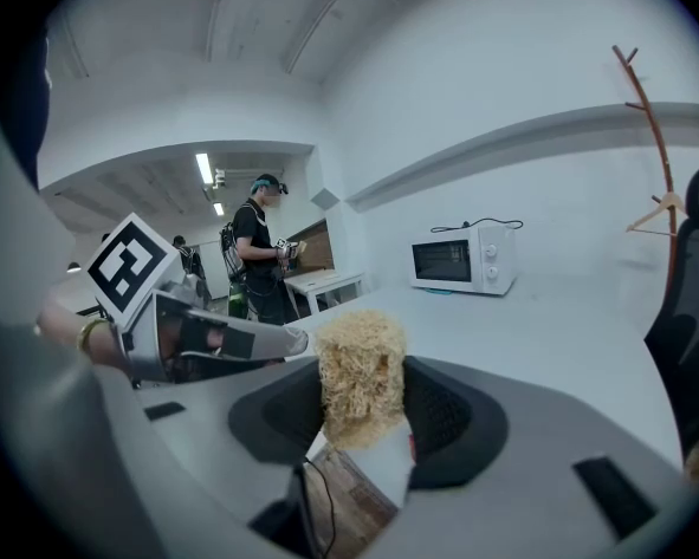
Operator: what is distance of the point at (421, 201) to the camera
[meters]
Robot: about 1.149 m
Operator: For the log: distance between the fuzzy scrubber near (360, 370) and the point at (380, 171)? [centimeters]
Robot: about 144.9 cm
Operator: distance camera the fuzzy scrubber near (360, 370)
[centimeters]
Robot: about 9.9 cm
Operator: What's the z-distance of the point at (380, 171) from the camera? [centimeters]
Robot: about 122.5 cm
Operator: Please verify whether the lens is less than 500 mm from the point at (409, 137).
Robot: no
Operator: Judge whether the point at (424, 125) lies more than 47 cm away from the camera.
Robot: yes
